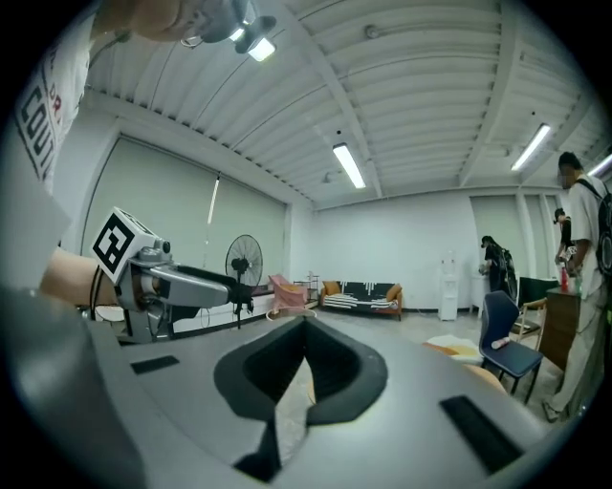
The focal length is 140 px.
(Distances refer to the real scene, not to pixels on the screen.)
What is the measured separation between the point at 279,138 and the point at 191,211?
1744 millimetres

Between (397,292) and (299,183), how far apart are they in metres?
3.117

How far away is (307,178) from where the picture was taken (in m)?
2.981

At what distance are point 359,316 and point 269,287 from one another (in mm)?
2026

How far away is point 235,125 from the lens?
1.557m

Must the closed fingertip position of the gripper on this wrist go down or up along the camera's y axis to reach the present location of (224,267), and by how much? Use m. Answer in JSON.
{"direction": "down", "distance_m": 0.342}

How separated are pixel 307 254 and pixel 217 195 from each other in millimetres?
2582

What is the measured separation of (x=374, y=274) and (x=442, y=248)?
5.479 feet

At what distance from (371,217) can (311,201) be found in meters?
1.781

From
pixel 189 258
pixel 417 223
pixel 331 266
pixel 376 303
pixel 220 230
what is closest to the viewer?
pixel 189 258

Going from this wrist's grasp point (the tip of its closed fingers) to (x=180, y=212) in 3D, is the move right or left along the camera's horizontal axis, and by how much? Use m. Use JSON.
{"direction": "left", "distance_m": 1.857}

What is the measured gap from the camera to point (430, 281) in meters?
2.527

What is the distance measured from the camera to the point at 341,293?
341.1cm

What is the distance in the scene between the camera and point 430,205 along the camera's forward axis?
106.35 inches

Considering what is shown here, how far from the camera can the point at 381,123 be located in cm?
148.4

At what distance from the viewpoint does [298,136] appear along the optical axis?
1.847 meters

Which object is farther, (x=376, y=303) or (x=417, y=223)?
(x=417, y=223)

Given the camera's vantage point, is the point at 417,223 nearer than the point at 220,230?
No

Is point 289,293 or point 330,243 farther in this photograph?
point 330,243

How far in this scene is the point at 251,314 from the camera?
2.349 m

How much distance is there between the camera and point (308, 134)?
180.6 centimetres

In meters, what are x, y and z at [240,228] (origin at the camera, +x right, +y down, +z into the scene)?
(-1.264, -0.299, 2.533)

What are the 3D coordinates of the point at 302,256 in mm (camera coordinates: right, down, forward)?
(-144, 307, 3725)

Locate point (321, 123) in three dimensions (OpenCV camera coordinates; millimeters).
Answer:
(184, -1647, 1611)

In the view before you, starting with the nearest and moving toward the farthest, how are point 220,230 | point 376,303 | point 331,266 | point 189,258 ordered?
point 189,258, point 220,230, point 376,303, point 331,266

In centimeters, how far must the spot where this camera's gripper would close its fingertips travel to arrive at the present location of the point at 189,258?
241.5

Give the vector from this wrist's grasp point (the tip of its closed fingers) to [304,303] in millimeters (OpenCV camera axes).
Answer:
(-60, 1035, 2449)
